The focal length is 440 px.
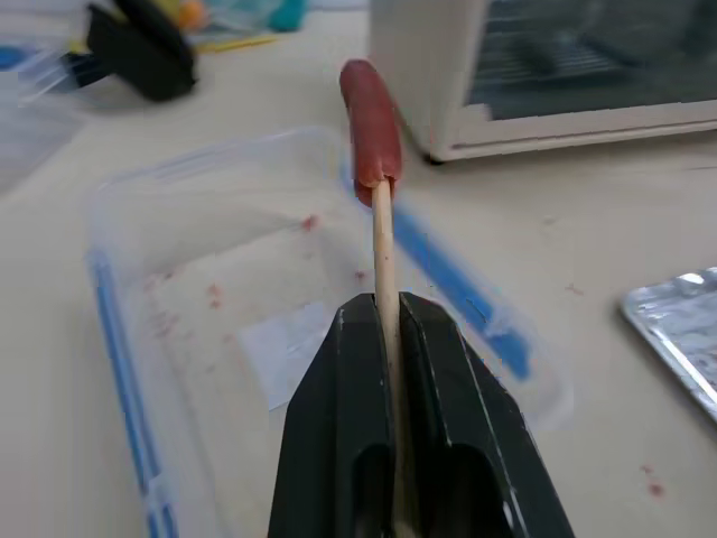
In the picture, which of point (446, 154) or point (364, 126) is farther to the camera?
point (446, 154)

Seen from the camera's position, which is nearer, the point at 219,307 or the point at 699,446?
the point at 699,446

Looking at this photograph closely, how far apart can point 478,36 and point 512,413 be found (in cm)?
26.4

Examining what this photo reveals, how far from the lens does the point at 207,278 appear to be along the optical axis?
267 mm

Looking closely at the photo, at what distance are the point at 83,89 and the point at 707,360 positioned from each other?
0.538 meters

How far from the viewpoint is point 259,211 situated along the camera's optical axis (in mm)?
310

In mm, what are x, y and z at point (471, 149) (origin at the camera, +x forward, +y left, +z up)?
(319, -83, 89)

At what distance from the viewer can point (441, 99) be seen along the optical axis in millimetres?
293

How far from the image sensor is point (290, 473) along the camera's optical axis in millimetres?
57

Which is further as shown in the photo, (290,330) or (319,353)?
(290,330)

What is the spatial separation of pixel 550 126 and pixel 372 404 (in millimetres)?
302

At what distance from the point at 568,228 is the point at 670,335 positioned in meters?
0.091

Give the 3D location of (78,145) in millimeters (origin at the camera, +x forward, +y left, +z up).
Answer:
(374, 238, 110)

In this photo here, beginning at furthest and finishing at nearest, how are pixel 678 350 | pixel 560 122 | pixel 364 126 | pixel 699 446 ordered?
1. pixel 560 122
2. pixel 678 350
3. pixel 699 446
4. pixel 364 126

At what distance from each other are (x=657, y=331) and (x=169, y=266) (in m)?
0.283

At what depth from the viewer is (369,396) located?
62mm

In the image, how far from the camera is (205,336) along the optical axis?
0.778 feet

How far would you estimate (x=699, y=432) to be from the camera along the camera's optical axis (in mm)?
194

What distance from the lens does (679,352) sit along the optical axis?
0.725 ft

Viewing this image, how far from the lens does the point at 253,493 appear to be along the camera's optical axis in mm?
179

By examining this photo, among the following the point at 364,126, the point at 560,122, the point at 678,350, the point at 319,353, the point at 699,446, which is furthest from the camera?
the point at 560,122

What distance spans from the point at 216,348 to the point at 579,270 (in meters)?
0.213

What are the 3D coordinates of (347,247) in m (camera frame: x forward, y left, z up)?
(0.280, 0.006, 0.016)
